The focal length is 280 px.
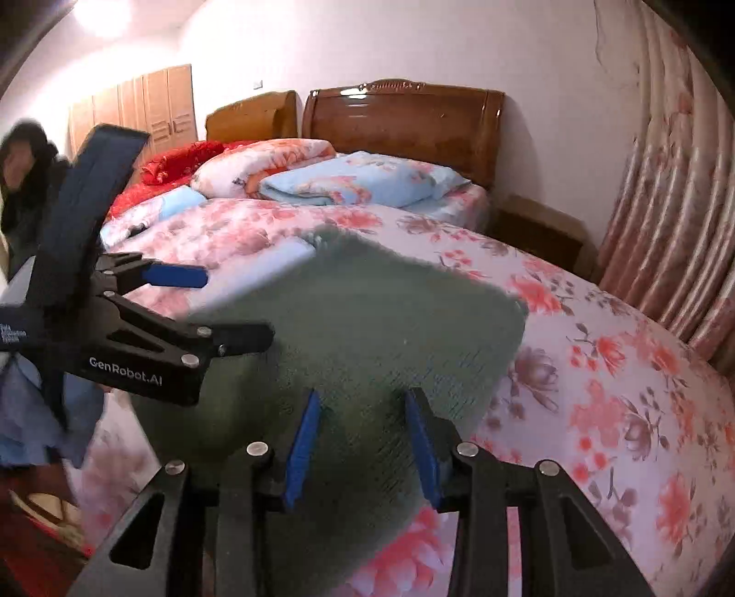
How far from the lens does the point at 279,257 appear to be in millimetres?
218

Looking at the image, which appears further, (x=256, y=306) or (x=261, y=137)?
(x=261, y=137)

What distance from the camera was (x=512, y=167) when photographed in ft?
4.181

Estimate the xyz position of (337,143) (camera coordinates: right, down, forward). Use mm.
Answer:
(-172, -1268, 1730)

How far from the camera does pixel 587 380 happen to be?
198 mm

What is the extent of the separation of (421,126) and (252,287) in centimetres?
168.2

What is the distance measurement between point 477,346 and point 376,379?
2.44 inches

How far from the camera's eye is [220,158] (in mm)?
1119

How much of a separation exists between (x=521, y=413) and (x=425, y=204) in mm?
1050

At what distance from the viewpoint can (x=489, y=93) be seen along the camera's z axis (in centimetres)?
104.2

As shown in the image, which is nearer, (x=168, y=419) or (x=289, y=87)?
(x=168, y=419)

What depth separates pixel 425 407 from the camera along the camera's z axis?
0.102 metres

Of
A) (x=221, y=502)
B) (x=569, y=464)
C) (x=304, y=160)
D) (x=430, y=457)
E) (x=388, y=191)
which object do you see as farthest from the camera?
(x=304, y=160)

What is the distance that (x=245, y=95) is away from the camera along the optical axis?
2072 millimetres

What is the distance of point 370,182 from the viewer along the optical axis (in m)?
0.884

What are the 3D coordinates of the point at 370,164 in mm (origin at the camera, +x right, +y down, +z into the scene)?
(36, -656, 1055)

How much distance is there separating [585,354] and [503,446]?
15.2 cm

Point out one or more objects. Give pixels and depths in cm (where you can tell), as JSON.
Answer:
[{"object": "curtain", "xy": [680, 230]}, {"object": "bedspread", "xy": [597, 368], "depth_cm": 20.7}, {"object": "wooden headboard", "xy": [404, 120], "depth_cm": 139.6}, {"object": "nightstand", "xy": [538, 230], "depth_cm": 109.7}, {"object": "white sleeve", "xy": [294, 250], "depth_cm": 22.2}, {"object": "dark green fleece garment", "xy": [368, 331], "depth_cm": 16.0}]
